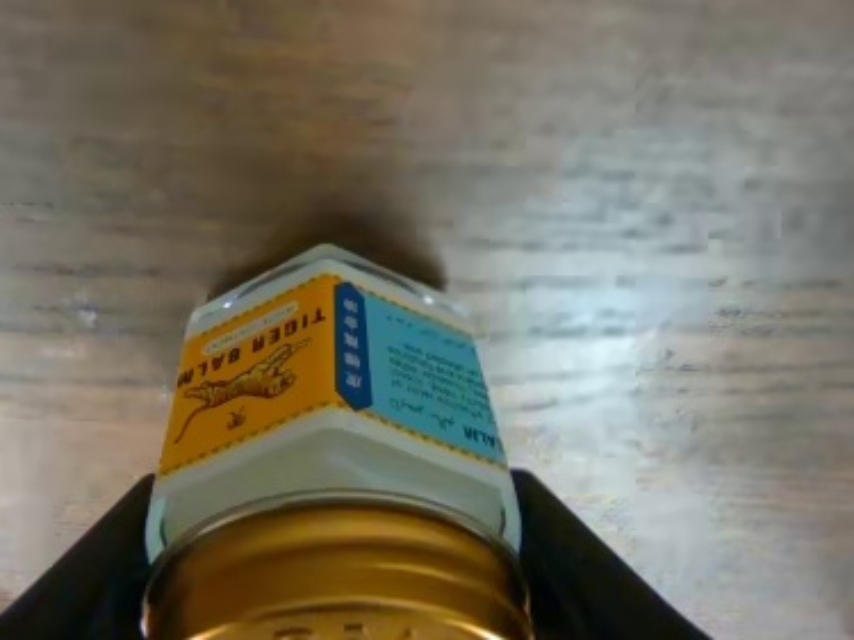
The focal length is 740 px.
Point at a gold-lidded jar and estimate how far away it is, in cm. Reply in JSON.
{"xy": [331, 575], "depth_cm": 6.1}
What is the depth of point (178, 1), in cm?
8.3
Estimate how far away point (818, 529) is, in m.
0.145
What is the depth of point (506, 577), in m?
0.071
